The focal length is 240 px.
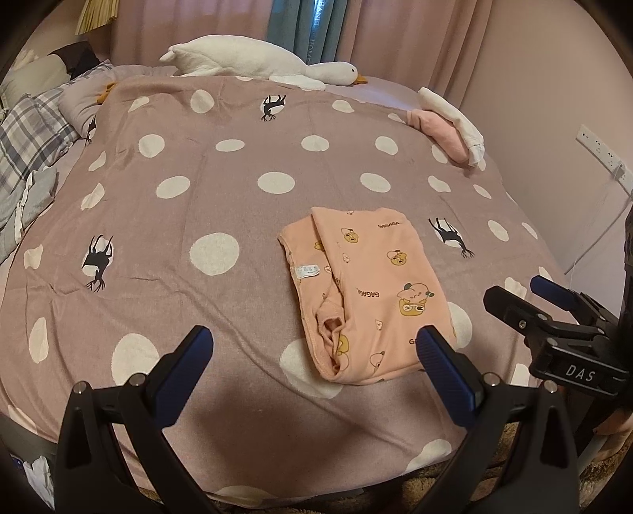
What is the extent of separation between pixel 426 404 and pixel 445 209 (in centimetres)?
40.5

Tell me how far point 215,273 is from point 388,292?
0.684 ft

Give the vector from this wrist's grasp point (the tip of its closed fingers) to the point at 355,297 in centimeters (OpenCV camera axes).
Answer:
(4.0, 0.5, 11.9)

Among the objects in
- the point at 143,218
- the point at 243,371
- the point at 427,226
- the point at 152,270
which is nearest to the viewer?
the point at 243,371

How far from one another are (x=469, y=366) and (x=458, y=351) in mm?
234

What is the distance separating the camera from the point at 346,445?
6.96 inches

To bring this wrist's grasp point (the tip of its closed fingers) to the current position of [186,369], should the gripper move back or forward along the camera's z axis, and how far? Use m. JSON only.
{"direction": "back", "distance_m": 0.048}

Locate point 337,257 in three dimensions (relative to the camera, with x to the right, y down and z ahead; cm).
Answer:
(2.2, -0.2, 27.3)

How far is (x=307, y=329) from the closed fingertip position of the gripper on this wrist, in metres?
0.083

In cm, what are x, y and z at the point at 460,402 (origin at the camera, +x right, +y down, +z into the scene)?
(5.2, 5.2, 6.5)

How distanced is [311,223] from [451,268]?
0.784ft

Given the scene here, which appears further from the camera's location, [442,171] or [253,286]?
[442,171]

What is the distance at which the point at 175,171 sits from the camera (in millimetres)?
400

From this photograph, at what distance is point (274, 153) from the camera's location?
19.28 inches

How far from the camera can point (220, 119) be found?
51.6 centimetres

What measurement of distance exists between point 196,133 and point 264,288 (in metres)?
0.464

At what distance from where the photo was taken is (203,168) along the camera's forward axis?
41.9cm

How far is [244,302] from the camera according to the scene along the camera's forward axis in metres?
0.257

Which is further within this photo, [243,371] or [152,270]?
[152,270]

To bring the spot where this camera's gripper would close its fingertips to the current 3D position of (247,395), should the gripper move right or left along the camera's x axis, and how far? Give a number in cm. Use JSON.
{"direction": "left", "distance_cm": 6.4}

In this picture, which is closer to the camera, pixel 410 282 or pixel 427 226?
pixel 410 282

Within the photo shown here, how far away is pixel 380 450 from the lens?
0.581 ft

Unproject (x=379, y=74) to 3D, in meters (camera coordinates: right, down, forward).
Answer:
(0.364, -1.084, 1.090)

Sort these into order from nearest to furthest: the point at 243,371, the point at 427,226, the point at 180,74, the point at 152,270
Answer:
the point at 243,371 → the point at 152,270 → the point at 427,226 → the point at 180,74

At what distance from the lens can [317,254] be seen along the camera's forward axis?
283 millimetres

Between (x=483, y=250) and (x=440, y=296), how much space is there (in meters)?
0.244

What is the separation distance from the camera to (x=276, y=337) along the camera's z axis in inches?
9.33
